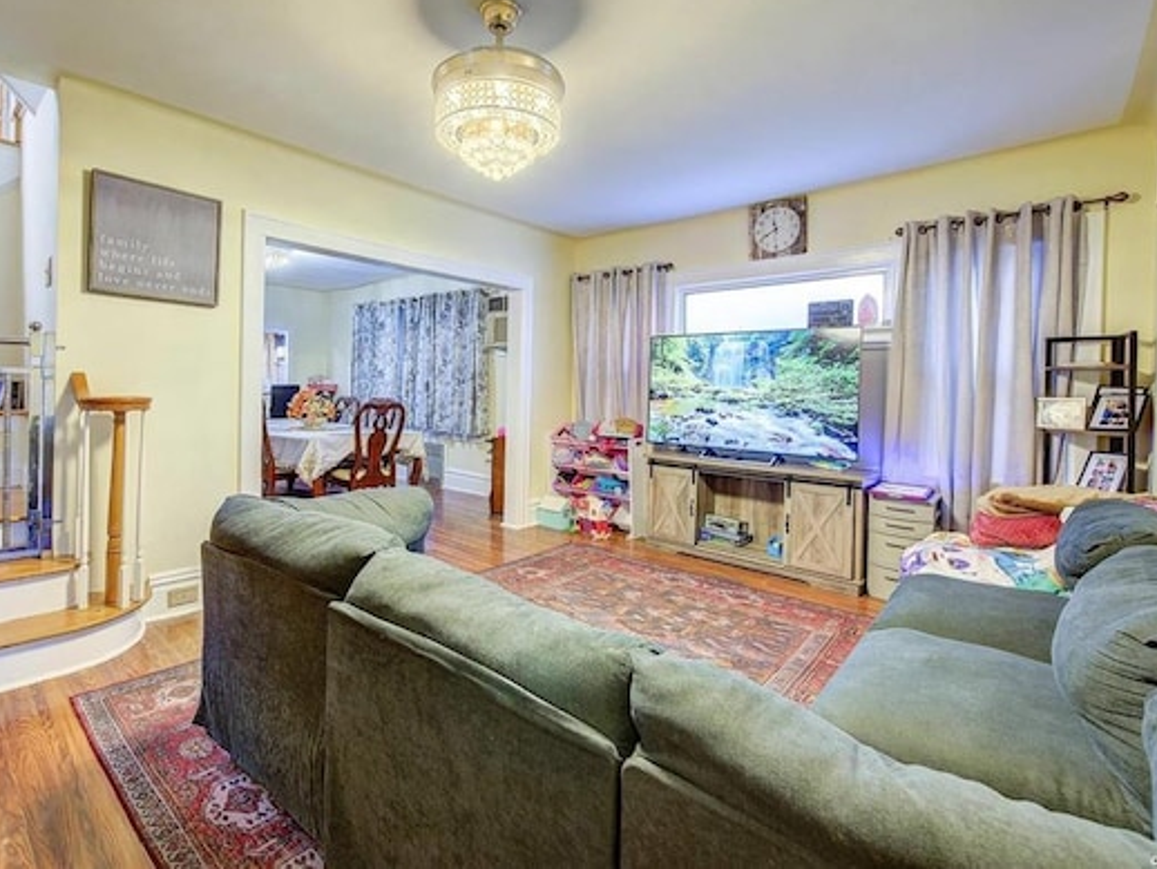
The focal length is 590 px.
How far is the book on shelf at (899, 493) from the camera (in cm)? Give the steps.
Edges: (871, 489), (936, 495)
Actual size ≈ 37.2 cm
Apparent size = √((936 − 871)² + (495 − 489)²) = 65 px
Depth = focal length × actual size / apparent size = 590 × 37.2 / 65 = 337.7 cm
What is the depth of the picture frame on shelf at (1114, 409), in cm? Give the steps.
Edges: (1091, 409), (1145, 409)
Actual size ≈ 25.1 cm
Apparent size = 1145 − 1091 = 54 px
Depth = focal length × actual size / apparent size = 590 × 25.1 / 54 = 274.2 cm
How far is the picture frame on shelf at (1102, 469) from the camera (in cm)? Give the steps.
Edges: (1079, 474), (1126, 474)
Actual size ≈ 22.3 cm
Apparent size = 1126 − 1079 = 47 px
Depth = focal length × actual size / apparent size = 590 × 22.3 / 47 = 279.9 cm
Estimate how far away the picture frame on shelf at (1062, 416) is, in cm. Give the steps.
Edges: (1036, 413), (1088, 414)
Actual size ≈ 25.3 cm
Apparent size = √((1088 − 1036)² + (414 − 413)²) = 52 px
Depth = focal length × actual size / apparent size = 590 × 25.3 / 52 = 287.1 cm
